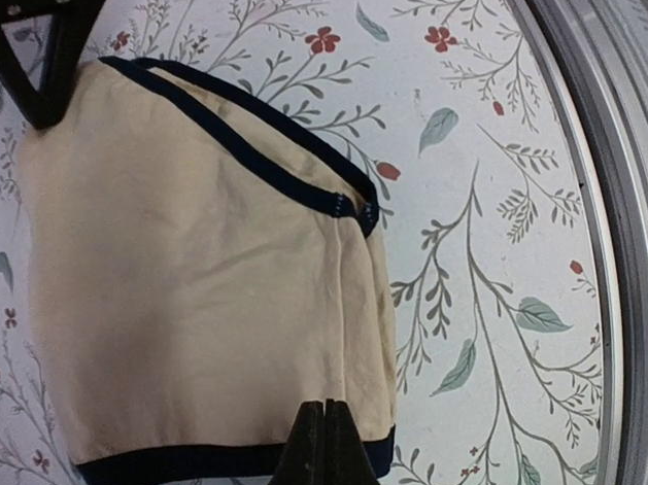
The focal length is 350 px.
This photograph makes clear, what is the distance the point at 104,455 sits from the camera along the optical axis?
0.113 meters

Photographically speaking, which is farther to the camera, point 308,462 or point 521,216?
point 521,216

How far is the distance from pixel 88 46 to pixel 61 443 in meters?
0.231

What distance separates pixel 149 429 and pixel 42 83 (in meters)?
0.161

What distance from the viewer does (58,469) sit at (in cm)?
12.5

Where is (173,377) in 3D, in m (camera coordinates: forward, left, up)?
(0.119, 0.057, -0.051)

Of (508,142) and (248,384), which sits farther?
(508,142)

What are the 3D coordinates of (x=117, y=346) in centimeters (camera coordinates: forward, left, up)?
(12.1, 8.3, -4.2)

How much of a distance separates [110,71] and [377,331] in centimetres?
16.2

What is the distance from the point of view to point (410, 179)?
14.7cm

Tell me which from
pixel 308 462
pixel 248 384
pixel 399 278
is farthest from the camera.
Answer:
pixel 399 278

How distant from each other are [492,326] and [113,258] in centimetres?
16.2

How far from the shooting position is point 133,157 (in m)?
0.130

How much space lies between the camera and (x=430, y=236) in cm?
14.3

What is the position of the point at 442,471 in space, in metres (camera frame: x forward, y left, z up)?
(0.127, -0.052, -0.101)

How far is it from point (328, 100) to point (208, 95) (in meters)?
0.055

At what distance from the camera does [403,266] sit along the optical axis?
141 millimetres

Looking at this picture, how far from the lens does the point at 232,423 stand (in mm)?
116

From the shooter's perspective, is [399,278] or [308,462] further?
[399,278]

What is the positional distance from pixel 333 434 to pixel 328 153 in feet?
0.354

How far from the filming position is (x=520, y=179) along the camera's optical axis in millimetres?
147

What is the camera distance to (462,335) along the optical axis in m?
0.136

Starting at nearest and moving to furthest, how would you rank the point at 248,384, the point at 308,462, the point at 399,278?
1. the point at 308,462
2. the point at 248,384
3. the point at 399,278
